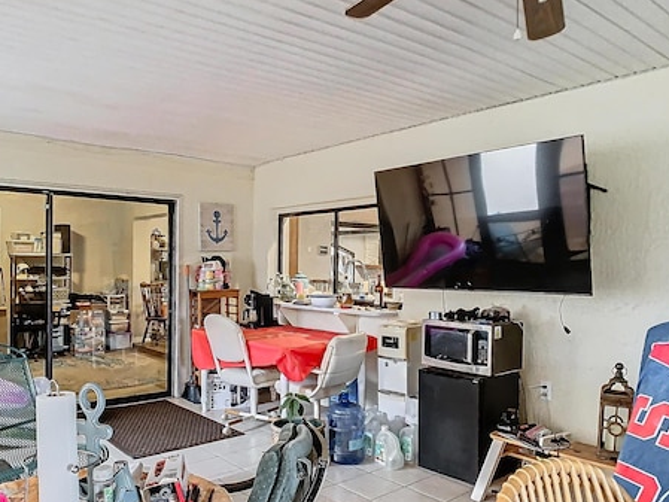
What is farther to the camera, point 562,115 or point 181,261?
point 181,261

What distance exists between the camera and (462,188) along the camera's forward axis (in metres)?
3.73

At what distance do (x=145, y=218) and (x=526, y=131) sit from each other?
12.4 ft

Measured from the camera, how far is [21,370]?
9.95ft

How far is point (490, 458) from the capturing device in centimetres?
350

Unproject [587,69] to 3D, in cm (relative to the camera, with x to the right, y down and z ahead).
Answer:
(143, -103, 342)

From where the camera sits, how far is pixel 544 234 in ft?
11.2

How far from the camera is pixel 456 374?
3.79 m

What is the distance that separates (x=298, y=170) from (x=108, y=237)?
6.82 ft

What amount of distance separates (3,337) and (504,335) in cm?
440

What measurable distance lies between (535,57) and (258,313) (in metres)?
3.53

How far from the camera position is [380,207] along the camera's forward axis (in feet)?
14.0

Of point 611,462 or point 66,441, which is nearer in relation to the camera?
point 66,441

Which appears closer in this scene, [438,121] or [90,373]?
[438,121]

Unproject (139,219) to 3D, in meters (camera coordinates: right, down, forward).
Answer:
(-2.06, -0.33, 5.80)

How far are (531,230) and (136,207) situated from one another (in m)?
3.97

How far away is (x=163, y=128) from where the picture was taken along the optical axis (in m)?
4.59

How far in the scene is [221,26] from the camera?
2664mm

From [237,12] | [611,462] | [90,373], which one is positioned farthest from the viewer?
[90,373]

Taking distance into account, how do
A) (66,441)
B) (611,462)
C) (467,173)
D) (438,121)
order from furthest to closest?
(438,121), (467,173), (611,462), (66,441)

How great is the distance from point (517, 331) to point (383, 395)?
1.23 meters

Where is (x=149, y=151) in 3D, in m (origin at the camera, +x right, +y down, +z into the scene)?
(-1.84, -0.99, 5.51)

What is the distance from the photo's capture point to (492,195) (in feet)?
11.8
